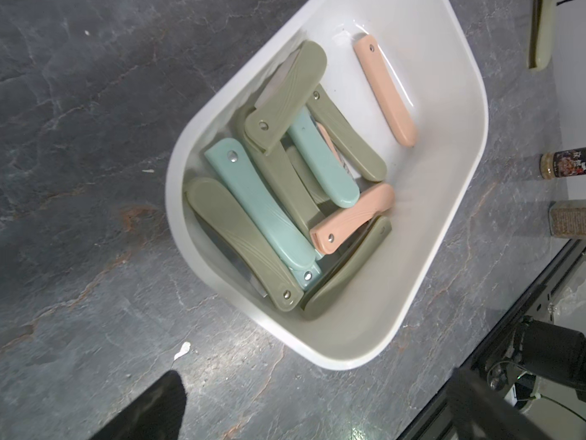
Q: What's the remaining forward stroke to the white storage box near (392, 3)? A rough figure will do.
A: 0.21 metres.
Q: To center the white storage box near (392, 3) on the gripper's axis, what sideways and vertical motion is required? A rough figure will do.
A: Right by 0.06 metres / up by 0.13 metres.
